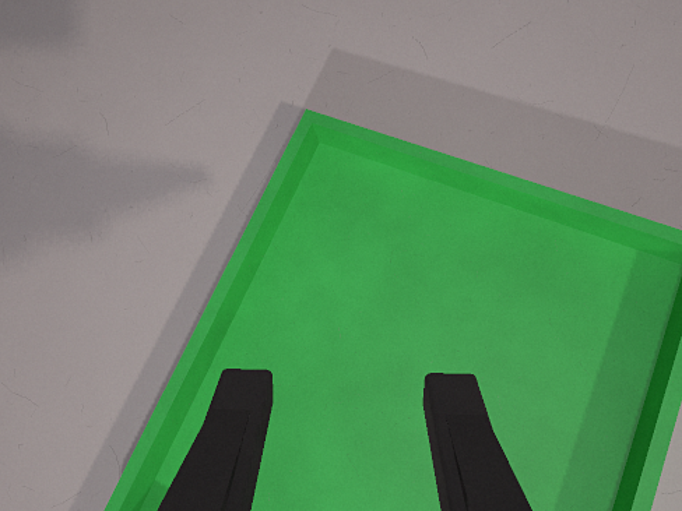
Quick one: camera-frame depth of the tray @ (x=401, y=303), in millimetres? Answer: 251
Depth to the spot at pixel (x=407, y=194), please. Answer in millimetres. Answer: 265
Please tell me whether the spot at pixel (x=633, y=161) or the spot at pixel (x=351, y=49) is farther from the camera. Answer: spot at pixel (x=351, y=49)
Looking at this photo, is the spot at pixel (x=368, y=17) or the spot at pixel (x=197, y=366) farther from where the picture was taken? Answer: spot at pixel (x=368, y=17)
